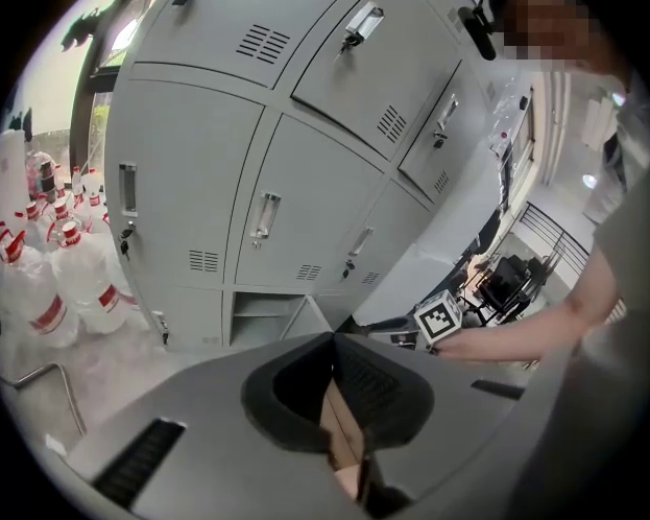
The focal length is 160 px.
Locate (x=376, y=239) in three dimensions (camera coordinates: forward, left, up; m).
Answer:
(0.491, -0.165, 0.066)

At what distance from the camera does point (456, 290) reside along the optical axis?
1.776 metres

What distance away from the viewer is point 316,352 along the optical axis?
89 mm

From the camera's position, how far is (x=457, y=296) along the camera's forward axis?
1873 mm

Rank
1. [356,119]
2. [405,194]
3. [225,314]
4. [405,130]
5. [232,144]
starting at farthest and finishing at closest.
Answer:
[225,314] → [405,194] → [405,130] → [356,119] → [232,144]

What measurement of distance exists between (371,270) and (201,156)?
605 mm

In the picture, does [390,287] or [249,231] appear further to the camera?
[390,287]

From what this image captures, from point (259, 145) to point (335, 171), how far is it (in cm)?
15.8

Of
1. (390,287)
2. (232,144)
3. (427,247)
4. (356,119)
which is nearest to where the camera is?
(232,144)

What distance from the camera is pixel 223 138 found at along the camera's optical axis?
0.195 metres

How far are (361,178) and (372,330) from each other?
1.171 feet

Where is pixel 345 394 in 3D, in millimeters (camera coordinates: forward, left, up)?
(82, -13, -86)

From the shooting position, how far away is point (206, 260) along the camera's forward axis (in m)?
0.329

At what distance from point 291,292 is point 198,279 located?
28.1cm

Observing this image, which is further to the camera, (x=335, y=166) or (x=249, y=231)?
(x=249, y=231)

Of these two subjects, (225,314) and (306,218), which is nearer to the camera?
(306,218)

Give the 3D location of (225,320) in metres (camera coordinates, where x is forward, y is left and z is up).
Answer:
(0.493, 0.353, -0.214)

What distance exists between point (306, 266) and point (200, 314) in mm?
394

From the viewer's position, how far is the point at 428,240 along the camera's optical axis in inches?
22.39

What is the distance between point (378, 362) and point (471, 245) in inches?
62.49

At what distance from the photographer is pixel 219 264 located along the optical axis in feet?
1.151

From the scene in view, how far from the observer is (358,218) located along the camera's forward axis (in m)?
0.410

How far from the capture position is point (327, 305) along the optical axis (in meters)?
0.654
